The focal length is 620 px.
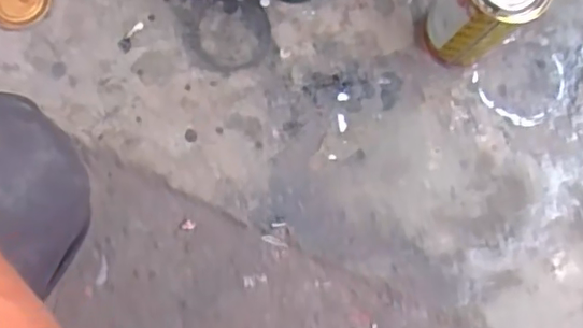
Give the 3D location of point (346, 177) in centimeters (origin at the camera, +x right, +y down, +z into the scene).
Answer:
(5.3, 1.3, 60.6)

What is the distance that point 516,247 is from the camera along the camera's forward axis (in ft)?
1.972

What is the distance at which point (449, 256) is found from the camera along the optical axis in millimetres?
595

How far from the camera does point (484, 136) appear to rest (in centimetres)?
61.6

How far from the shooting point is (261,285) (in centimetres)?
59.3

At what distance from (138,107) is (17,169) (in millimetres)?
244

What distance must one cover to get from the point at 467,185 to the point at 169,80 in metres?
0.308

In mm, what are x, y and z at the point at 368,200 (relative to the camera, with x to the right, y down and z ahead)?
(73, 34, 602)

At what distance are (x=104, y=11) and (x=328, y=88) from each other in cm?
24.1

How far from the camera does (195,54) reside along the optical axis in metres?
0.612

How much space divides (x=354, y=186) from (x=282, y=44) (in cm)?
15.8

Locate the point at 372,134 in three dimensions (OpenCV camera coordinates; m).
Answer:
(0.079, -0.029, 0.611)

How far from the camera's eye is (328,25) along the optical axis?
2.034ft

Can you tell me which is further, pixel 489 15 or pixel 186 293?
pixel 186 293

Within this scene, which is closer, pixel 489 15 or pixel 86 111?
pixel 489 15

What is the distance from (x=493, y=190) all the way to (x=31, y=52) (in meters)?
0.475

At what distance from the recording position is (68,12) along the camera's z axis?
0.618 m

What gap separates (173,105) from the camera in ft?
1.987

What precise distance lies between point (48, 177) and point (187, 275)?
0.240 metres

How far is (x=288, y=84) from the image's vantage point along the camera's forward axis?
2.012 feet
